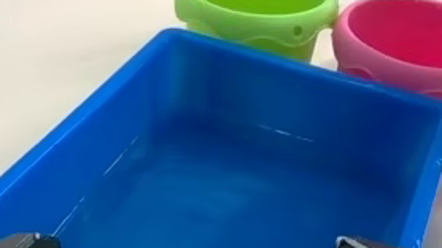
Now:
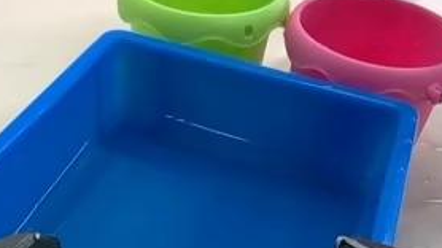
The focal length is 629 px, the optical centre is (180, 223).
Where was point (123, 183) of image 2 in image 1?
[173, 172]
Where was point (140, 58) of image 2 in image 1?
[194, 54]
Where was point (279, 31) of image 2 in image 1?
[327, 31]
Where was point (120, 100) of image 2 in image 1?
[173, 95]
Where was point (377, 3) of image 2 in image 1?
[426, 7]
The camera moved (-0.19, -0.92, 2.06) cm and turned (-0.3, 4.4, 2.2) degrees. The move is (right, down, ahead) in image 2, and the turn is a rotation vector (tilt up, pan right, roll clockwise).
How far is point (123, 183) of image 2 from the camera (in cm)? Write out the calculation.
In image 1: (173, 172)
Lens distortion: small
Without the rotation = (173, 172) rotated by (0.3, -4.4, -2.2) degrees = (123, 170)
Shift in y = 170 − 183 = -13 px
Pixels from centre = 170 − 223 = -53 px
Depth = (focal length × move down − pixels from centre × move ahead) ÷ shift = (629 × (-0.92) − (-53) × 2.06) ÷ (-13) = (-578.68 − (-109.18)) ÷ (-13) = -469.5 ÷ (-13) = 36.1 cm
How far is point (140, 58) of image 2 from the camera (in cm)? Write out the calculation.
In image 1: (194, 54)
Lens distortion: small
Without the rotation = (194, 54) rotated by (0.3, -4.4, -2.2) degrees = (139, 51)
Shift in y = 51 − 58 = -7 px, too small to triangulate
Depth ≈ 36.7 cm
